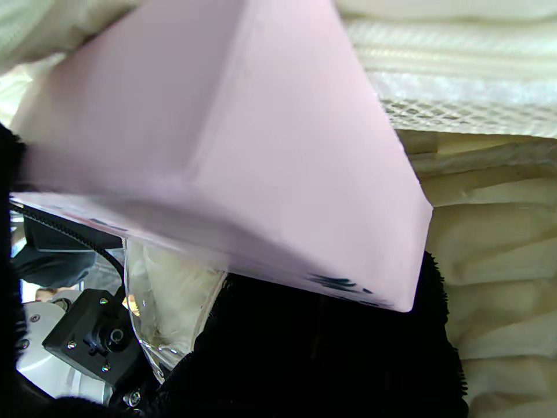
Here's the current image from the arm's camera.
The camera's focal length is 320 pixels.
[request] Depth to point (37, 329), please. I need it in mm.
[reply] about 189 millimetres
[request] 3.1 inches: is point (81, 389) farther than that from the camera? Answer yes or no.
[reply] yes
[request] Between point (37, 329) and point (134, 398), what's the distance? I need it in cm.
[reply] about 7.8 centimetres
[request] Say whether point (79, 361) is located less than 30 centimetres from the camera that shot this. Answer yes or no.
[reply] yes
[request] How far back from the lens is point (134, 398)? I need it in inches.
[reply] about 6.8 inches
